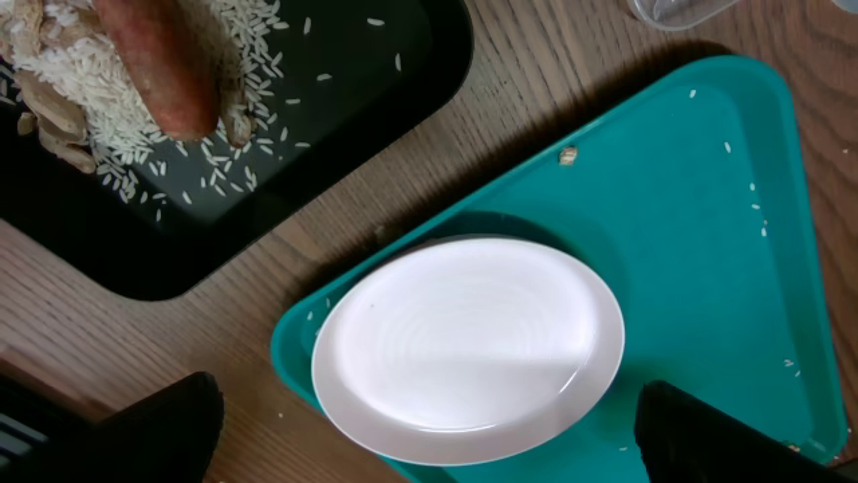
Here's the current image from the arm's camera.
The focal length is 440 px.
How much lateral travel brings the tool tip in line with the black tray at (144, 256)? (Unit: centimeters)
13.6cm left or so.

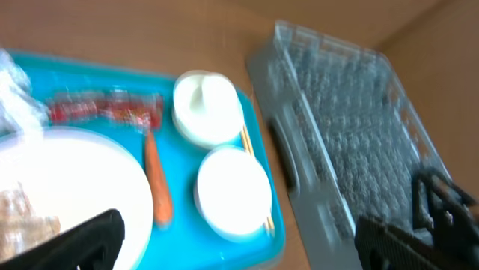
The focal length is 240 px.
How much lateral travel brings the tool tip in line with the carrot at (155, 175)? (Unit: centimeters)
11.3cm left or so.

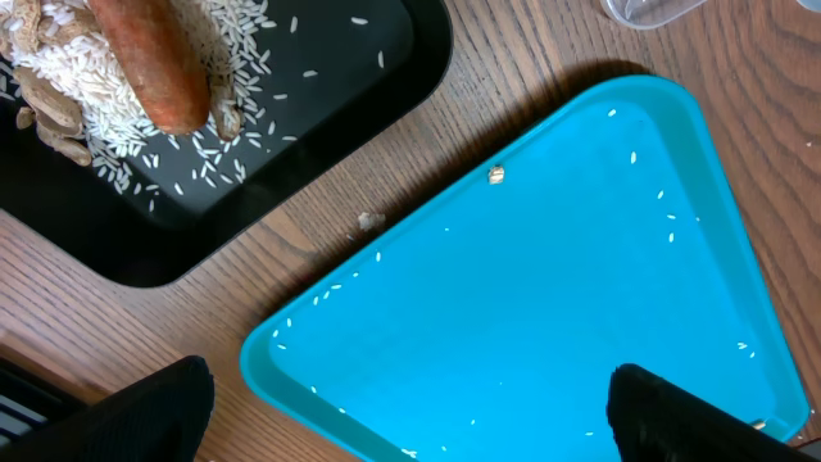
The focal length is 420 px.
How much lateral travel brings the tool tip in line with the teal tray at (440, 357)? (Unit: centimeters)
2.0cm right or so.

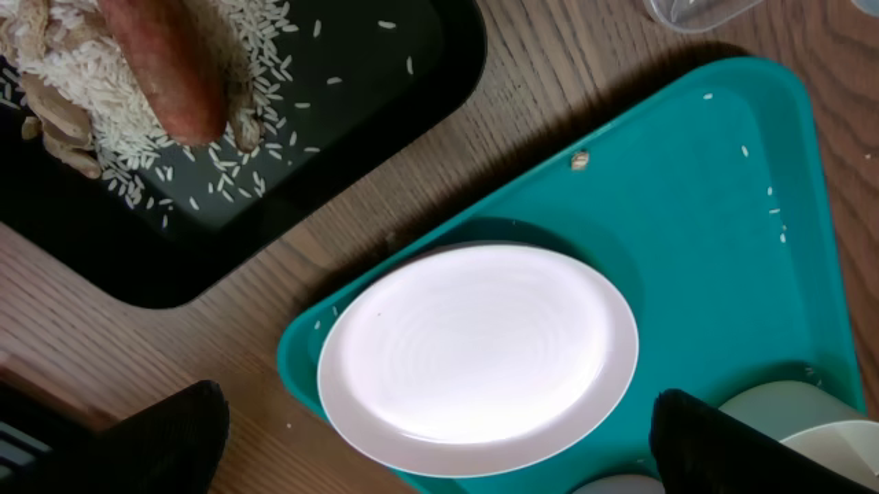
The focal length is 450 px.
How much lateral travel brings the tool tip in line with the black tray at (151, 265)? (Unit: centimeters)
13.4cm left or so.

